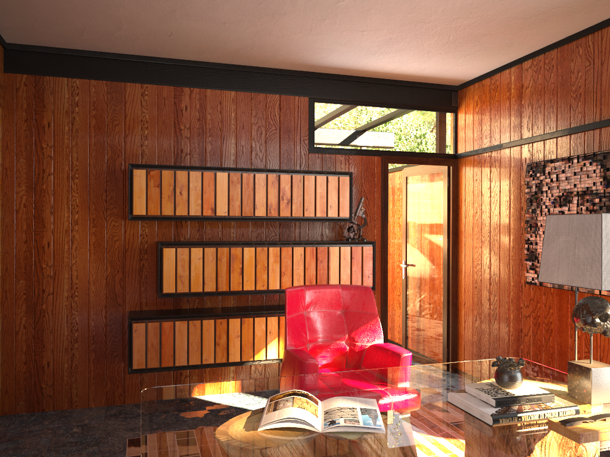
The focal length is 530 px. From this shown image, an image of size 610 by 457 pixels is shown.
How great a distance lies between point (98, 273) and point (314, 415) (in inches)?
100.0

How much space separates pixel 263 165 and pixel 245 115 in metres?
0.41

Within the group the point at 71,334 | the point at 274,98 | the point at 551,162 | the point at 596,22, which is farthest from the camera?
the point at 274,98

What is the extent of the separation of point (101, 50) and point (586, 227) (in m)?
3.36

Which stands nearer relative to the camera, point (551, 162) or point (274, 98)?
point (551, 162)

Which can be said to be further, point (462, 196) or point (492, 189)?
point (462, 196)

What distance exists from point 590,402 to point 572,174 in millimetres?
1795

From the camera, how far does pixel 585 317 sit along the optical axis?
2051 mm

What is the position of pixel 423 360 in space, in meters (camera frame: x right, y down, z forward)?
(1.14, 1.26, 5.05)

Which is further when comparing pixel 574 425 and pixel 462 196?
pixel 462 196

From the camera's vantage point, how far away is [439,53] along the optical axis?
3838mm

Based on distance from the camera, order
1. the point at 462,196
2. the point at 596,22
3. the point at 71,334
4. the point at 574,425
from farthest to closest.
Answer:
the point at 462,196, the point at 71,334, the point at 596,22, the point at 574,425

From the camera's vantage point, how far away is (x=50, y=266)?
12.3 ft

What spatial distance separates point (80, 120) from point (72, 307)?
53.1 inches

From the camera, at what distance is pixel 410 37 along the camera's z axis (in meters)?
3.51

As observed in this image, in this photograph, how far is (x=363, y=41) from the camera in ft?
11.8

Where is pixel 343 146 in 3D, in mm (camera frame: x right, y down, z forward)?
(322, -691, 4423)

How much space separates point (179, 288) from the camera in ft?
12.1

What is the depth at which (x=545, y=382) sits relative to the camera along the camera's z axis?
90.9 inches

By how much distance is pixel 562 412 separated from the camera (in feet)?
6.14

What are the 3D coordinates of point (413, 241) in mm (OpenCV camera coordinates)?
(1066, 132, 5210)

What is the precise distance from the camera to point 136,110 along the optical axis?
154 inches

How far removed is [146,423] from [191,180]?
218 cm
